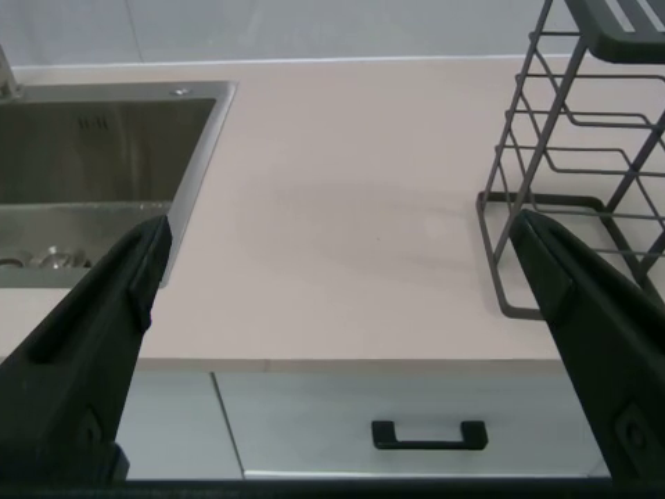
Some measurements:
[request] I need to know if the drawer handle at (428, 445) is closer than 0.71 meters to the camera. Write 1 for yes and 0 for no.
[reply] 1
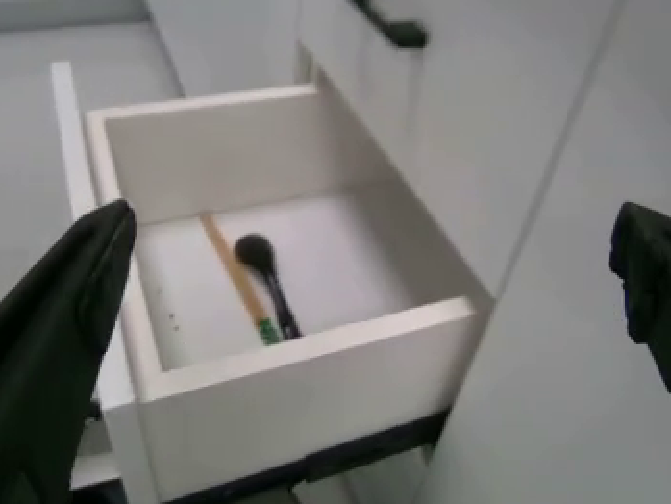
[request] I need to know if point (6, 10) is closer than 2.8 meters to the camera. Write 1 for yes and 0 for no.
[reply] 1
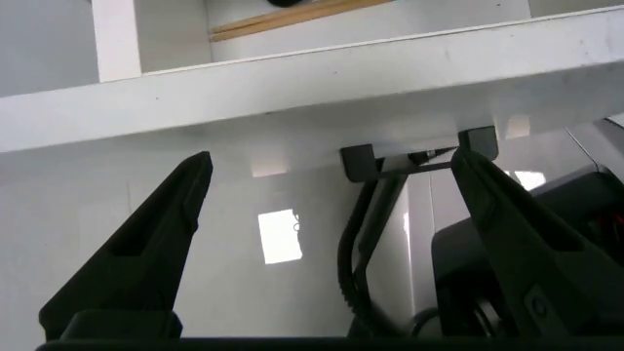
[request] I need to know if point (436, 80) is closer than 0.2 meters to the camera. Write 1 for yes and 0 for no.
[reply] 1
